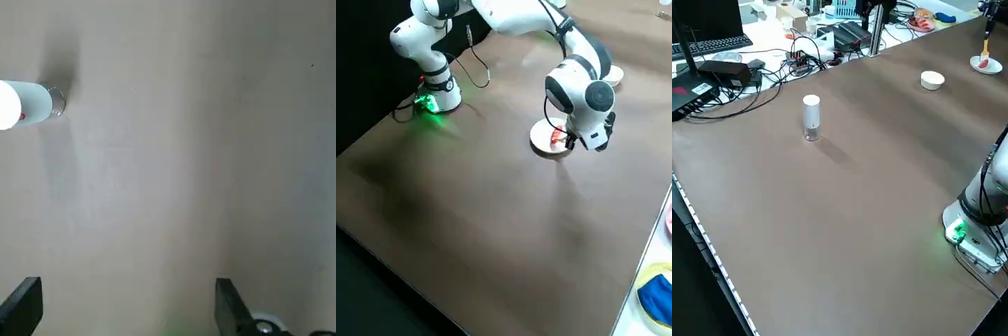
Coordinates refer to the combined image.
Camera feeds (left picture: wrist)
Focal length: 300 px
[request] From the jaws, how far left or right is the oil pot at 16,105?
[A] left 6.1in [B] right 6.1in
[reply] A
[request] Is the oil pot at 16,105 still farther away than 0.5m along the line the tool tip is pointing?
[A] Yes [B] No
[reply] B
